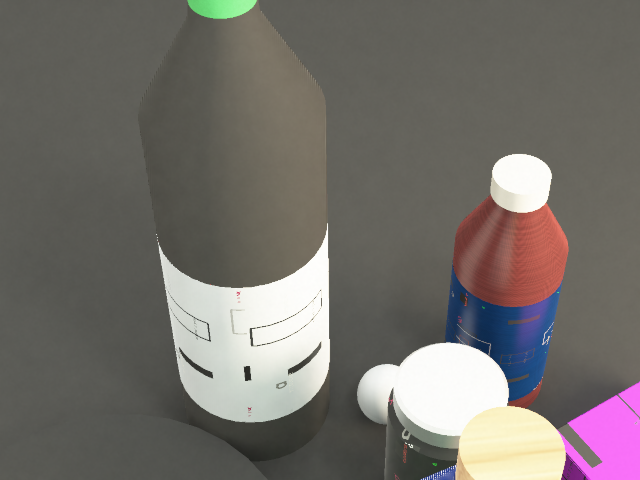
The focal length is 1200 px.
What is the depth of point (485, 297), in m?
0.648
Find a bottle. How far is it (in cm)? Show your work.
Position in the image: (509, 275)
Edges: (452, 267), (560, 288)
Size in the image = √((560 − 452)² + (288 − 267)²) = 110 px
True size ≈ 5.9 cm
Distance = focal length × true size / size in the image = 1200 × 5.9 / 110 = 64.4 cm
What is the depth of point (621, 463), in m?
0.667
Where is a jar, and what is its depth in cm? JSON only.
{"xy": [437, 407], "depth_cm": 58.9}
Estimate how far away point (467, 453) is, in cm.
34.1
